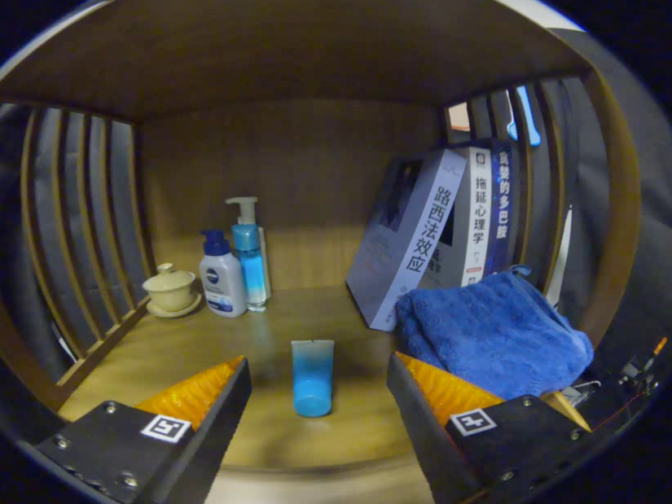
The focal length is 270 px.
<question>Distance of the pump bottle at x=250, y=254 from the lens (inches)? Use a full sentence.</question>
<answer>From the lens, the pump bottle at x=250, y=254 is about 13.7 in away.</answer>
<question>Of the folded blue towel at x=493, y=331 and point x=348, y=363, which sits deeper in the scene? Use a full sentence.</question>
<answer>Seen from the camera, of the folded blue towel at x=493, y=331 and point x=348, y=363 the further one is point x=348, y=363.</answer>
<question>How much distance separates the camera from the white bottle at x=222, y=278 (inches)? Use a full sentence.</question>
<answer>The white bottle at x=222, y=278 lies at roughly 12.8 in from the camera.</answer>
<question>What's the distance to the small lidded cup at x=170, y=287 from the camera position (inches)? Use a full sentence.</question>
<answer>The camera's distance to the small lidded cup at x=170, y=287 comes out to 12.4 in.</answer>
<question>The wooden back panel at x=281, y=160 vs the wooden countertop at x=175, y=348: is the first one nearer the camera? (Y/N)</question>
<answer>N</answer>
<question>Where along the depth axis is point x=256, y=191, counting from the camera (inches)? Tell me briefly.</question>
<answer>The scene depth at point x=256, y=191 is 15.6 in.</answer>
